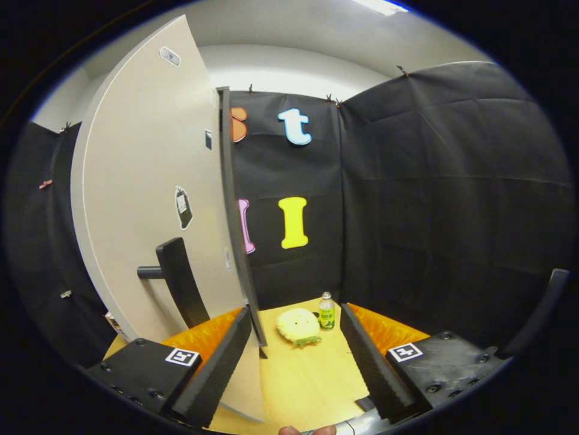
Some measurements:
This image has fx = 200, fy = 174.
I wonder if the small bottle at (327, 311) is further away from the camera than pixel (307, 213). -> no
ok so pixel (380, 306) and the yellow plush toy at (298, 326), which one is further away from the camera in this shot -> pixel (380, 306)
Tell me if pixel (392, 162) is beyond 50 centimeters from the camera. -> yes
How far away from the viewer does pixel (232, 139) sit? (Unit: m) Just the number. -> 0.416
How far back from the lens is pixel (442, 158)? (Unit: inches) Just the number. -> 22.3
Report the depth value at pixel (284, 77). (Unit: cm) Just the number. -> 101.7
